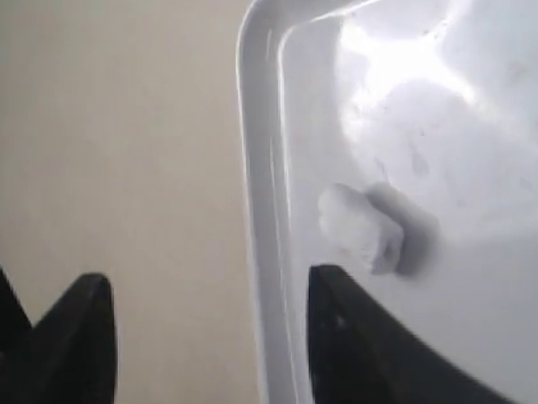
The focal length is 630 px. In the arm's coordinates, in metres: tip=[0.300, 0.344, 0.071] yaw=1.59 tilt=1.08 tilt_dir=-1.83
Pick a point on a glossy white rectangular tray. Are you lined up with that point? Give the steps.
Glossy white rectangular tray: pixel (428, 68)
Going straight down, the gripper lands at: (500, 269)
Gap right in the image ≈ -0.026 m
Gap up in the image ≈ 0.051 m
Image right, in the arm's axes = (cos(yaw), sin(yaw)) = (cos(1.59), sin(1.59)) = (-0.019, 1.000)
Image up, in the arm's axes = (-sin(yaw), cos(yaw)) = (-1.000, -0.019)
Move = gap right × image right + gap up × image up = -0.026 × (-0.019, 1.000) + 0.051 × (-1.000, -0.019) = (-0.051, -0.027) m
Goal = tip + move = (0.300, 0.344) + (-0.051, -0.027) = (0.249, 0.317) m
Distance to move = √((-0.051)² + (-0.027)²) = 0.058 m
Lined up (within 0.02 m)? 0.058 ≥ 0.02, so no
